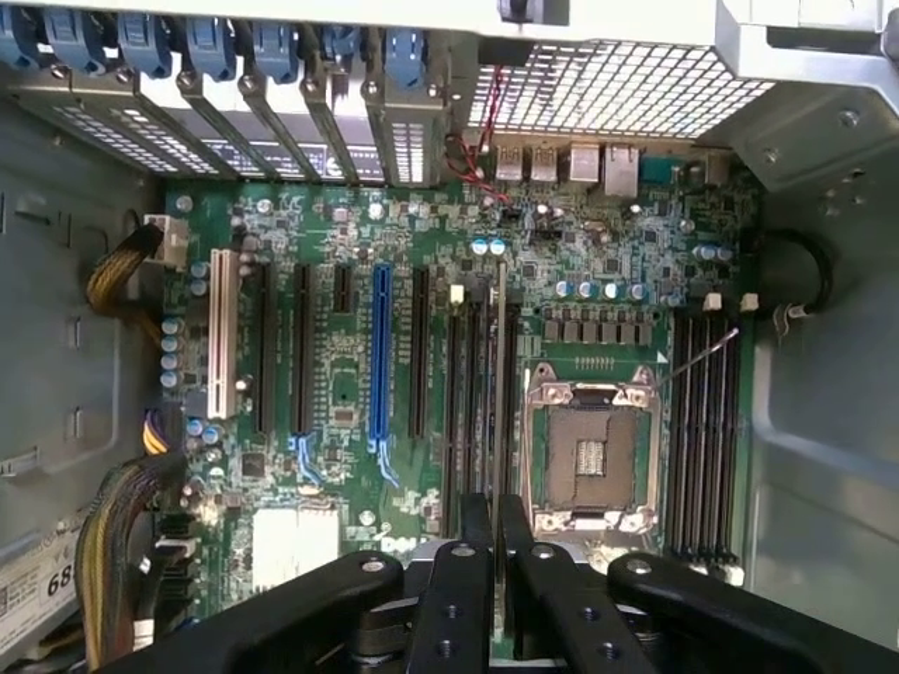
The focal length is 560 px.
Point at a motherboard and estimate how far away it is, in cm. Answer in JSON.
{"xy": [382, 354], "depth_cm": 29.3}
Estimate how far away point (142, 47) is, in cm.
16.8
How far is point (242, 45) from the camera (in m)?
0.177
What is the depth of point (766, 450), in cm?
29.8
